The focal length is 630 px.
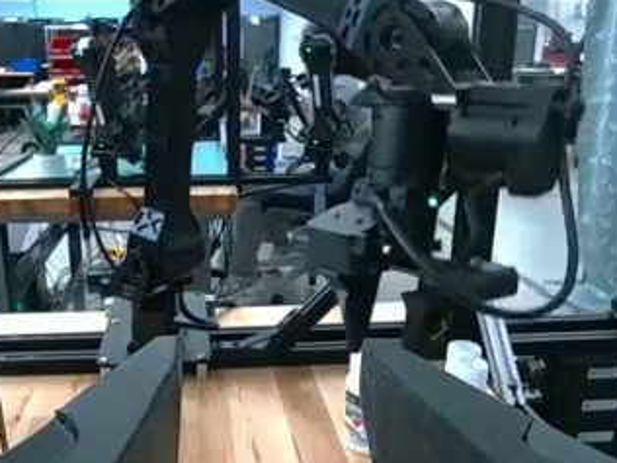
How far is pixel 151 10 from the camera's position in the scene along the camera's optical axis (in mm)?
647

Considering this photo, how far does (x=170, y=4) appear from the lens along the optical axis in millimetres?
640

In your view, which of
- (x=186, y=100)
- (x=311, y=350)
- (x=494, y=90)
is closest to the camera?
(x=494, y=90)

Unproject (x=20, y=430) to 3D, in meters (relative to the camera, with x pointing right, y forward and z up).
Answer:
(-0.283, 0.581, -0.196)

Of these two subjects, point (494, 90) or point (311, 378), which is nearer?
point (494, 90)

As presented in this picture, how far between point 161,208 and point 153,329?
0.464 ft

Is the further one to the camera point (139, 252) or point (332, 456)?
point (139, 252)

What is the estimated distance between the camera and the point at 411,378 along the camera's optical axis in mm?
89

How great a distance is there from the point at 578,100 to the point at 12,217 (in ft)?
4.931

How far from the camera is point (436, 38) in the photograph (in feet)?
1.653

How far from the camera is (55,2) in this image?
4783 mm

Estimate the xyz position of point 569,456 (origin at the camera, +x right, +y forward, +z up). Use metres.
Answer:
(0.027, 0.069, -0.024)

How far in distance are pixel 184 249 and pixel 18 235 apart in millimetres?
1278

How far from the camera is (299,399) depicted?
67.1cm

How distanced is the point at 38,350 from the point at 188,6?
1.386ft

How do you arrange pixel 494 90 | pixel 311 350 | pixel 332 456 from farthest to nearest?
pixel 311 350
pixel 332 456
pixel 494 90

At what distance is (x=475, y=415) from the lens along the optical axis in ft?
0.255

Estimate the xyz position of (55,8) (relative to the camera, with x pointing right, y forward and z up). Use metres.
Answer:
(-1.985, 4.799, 1.750)

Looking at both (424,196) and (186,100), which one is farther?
(186,100)

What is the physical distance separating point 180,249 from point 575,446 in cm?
64.3

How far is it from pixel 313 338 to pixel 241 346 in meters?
0.091

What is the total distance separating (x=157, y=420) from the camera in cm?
7.7

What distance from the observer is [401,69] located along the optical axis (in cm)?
51.6
